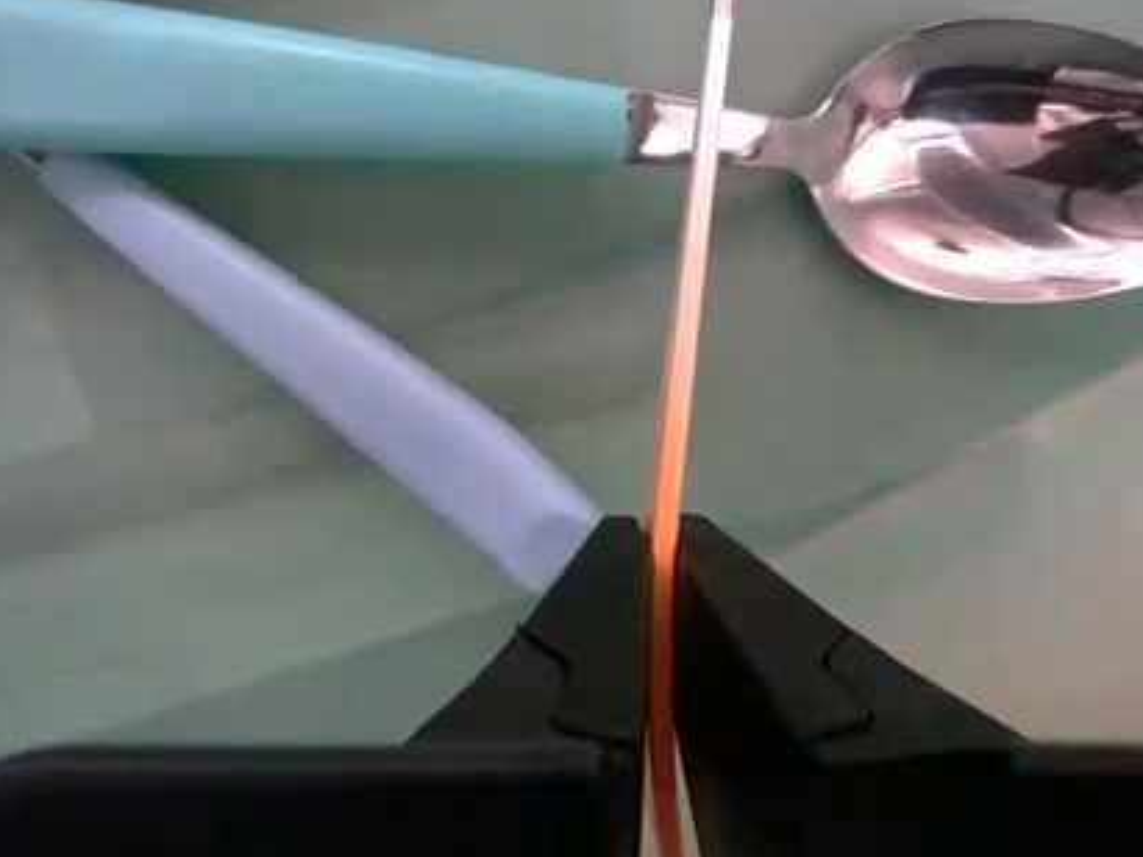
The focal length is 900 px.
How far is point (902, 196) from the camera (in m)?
0.119
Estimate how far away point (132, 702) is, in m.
0.143
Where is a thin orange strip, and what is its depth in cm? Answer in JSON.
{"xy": [702, 218], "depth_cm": 12.8}
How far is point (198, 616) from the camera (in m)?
0.140
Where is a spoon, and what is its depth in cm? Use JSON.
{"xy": [1041, 123], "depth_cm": 11.5}
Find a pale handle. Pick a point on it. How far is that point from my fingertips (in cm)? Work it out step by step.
Where the fingertips would meet: at (656, 553), depth ≈ 11.0 cm
Pale handle: at (315, 374), depth ≈ 12.2 cm
Ahead = object depth - fingertip depth = 12.2 - 11.0 = 1.2 cm
Right of the fingertips ≈ -4.5 cm
Down from the fingertips ≈ -2.2 cm
Total distance = sqrt(ahead^2 + right^2 + down^2) = sqrt(1.2^2 + (-4.5)^2 + (-2.2)^2) = 5.2 cm
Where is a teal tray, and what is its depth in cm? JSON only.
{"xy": [93, 443], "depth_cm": 13.3}
